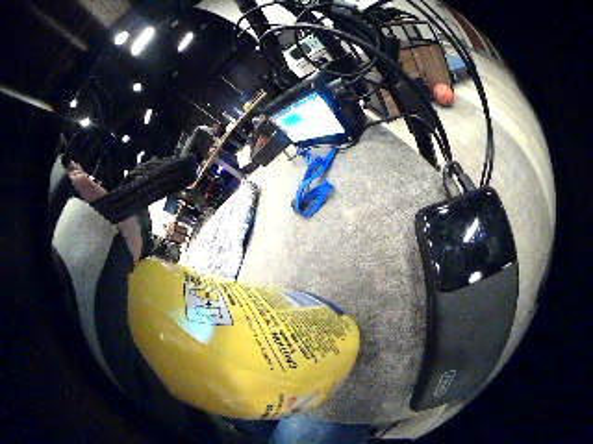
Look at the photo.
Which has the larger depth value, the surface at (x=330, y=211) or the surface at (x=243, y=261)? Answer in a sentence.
The more distant is the surface at (x=243, y=261).
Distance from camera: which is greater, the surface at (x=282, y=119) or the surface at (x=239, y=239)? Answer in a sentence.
The surface at (x=239, y=239) lies farther out.
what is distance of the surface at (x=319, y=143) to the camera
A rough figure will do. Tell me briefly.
Roughly 21 cm.
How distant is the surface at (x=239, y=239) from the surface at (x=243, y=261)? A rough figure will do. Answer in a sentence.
The distance is about 4 cm.
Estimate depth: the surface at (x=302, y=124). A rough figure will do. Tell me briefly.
Maybe 19 cm.
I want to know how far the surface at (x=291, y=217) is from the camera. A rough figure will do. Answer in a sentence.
That's 17 cm.
